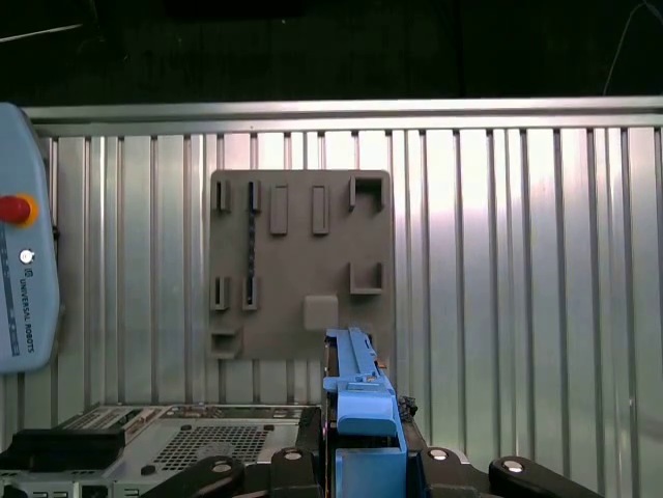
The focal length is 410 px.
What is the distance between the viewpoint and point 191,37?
129.1 centimetres

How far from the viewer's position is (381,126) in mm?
480

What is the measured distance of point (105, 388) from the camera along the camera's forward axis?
1.552 ft

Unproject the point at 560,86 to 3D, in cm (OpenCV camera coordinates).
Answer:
(72.7, -52.9, 128.5)

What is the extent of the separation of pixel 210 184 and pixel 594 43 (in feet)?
4.638

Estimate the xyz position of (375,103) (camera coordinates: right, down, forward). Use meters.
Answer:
(0.051, -0.176, 0.480)

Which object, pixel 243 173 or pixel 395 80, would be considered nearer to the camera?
pixel 243 173

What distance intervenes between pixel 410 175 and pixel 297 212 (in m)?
0.138

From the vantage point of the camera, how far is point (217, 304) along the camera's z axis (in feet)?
1.471

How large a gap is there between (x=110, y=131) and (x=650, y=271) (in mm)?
657

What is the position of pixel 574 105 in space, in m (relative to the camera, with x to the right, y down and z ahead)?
(0.285, -0.174, 0.476)

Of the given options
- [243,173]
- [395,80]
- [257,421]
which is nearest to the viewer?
[257,421]

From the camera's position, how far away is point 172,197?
1.572ft

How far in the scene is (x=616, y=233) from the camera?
0.476 m

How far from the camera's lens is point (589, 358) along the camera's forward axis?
47.2 cm

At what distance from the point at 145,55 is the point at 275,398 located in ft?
4.124

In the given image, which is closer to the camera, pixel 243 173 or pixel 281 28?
pixel 243 173

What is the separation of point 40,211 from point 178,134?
169 millimetres

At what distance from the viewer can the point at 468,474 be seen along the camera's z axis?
4.17 inches

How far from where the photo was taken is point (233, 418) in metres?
0.419

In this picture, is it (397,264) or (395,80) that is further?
(395,80)

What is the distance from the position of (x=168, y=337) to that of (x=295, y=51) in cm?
110.0

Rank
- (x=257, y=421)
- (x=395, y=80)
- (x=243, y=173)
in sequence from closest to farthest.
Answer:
(x=257, y=421) < (x=243, y=173) < (x=395, y=80)
